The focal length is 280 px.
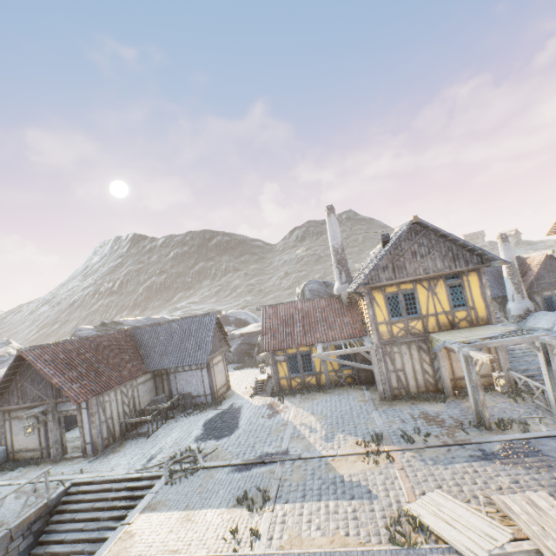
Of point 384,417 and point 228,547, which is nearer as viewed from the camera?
point 228,547

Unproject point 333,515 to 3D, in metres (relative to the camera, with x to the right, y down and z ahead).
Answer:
(1.53, 6.59, 7.71)

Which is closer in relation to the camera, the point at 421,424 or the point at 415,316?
the point at 421,424

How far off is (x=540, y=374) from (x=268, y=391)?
1493 centimetres

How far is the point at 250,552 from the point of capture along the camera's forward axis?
273 inches

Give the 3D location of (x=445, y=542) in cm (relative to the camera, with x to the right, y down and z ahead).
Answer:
(383, 607, 638)

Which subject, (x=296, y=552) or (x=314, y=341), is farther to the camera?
(x=314, y=341)

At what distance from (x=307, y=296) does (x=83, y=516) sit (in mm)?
20768

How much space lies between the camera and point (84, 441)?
14211 mm

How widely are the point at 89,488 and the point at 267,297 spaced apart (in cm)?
6559

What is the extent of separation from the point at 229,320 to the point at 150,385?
78.0 ft

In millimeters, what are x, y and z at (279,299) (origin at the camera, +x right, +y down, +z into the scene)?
(344, 5623, 73438)

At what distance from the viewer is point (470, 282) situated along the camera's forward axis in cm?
1391

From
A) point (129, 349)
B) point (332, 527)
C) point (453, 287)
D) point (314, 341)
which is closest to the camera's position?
point (332, 527)

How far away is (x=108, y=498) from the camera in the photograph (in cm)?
1109

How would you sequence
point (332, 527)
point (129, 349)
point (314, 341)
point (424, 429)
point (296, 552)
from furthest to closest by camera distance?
1. point (129, 349)
2. point (314, 341)
3. point (424, 429)
4. point (332, 527)
5. point (296, 552)

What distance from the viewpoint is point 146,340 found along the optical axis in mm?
20531

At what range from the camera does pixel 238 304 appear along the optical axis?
7069cm

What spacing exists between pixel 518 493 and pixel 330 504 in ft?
15.7

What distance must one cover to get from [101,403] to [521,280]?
30824mm

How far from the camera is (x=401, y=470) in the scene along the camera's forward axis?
8.99 m

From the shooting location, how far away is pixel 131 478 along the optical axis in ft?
37.7

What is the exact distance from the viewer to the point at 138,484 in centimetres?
1122
